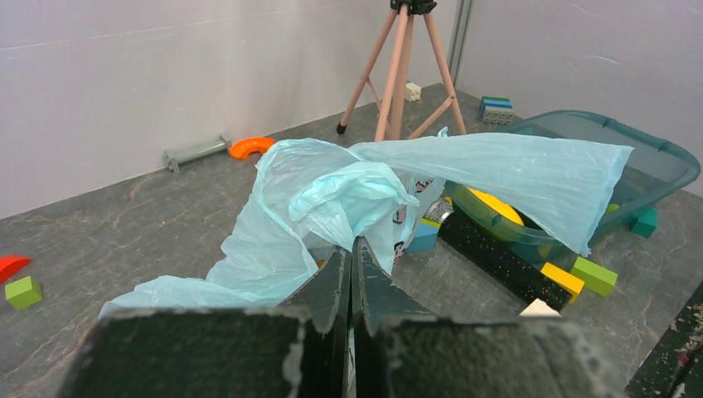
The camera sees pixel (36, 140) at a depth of five hundred thirty millimetres.
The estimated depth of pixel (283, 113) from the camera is seven hundred sixty-eight millimetres.
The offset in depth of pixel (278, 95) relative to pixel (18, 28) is two hundred seventy-nine millimetres.
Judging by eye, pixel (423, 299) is four hundred sixty-one millimetres from the camera.
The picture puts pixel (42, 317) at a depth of four hundred twenty-seven millimetres.
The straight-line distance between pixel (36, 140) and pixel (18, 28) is one hundred fifty-five millimetres.
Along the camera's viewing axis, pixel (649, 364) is four hundred seven millimetres out.
